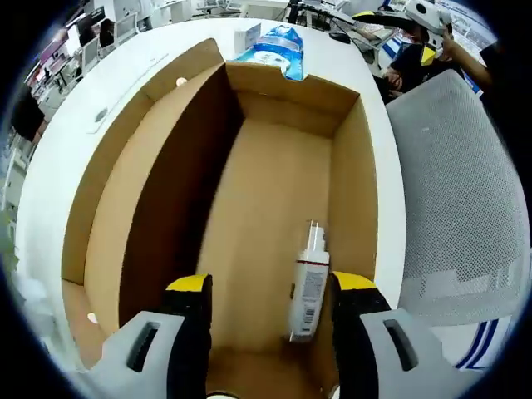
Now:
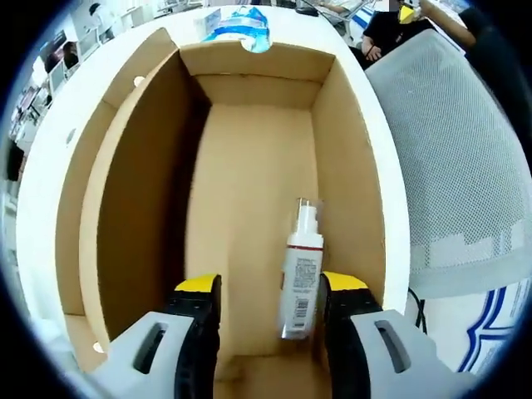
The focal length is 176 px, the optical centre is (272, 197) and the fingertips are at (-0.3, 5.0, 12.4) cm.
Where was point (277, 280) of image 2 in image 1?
[287, 289]
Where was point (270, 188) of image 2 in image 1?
[286, 206]
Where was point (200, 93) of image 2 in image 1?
[237, 106]
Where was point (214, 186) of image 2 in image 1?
[238, 195]
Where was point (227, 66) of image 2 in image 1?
[266, 87]
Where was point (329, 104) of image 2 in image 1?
[348, 137]
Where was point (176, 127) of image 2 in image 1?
[212, 134]
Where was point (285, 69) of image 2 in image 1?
[314, 99]
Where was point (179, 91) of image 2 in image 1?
[219, 100]
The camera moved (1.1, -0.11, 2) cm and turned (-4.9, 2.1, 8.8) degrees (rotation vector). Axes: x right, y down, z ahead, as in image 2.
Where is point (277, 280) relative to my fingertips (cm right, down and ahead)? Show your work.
Same point in image 1: (287, 289)
Lens distortion: too large to triangulate
Depth by eye ~ 14.7 cm
Right of the camera ~ 0.5 cm
Down from the camera ~ 7.5 cm
From the fingertips = (right, down, depth) - fingertips = (0.5, 7.5, 14.7) - (-0.3, 5.0, 12.4) = (0.8, 2.5, 2.3) cm
Between the fingers? no
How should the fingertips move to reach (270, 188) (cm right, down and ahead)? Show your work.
Same point in image 1: (286, 206)
Lens distortion: small
With the camera's turn undone = (286, 206) rotated by (4.9, -2.1, -8.8) degrees = (280, 189)
Parallax in x = 280 - 270 = 10 px
Pixels from centre = 280 - 272 = 8 px
Depth = (focal length * move right - pixels from centre * move ahead) / parallax = (176 * 1.1 - 8 * 2) / 10 = (193.6 - 16) / 10 = 177.6 / 10 = 17.8 cm
Right of the camera = (x - centre x) * depth / focal length = (270 - 272) * 17.8 / 176 = -0.2 cm
Down from the camera = (y - centre y) * depth / focal length = (188 - 197) * 17.8 / 176 = -0.9 cm
From the fingertips = (right, down, depth) - fingertips = (-0.2, -0.9, 17.8) - (-0.3, 5.0, 12.4) = (0.1, -5.9, 5.4) cm
Between the fingers? no
